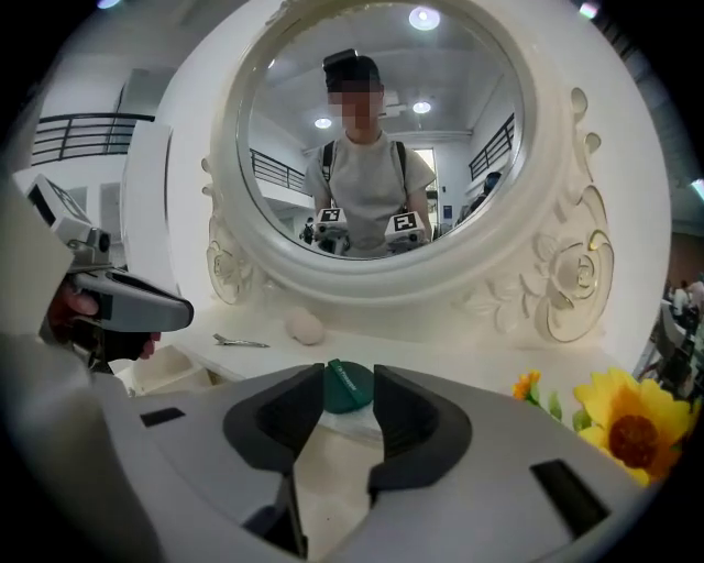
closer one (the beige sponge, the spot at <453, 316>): spot at <453, 316>
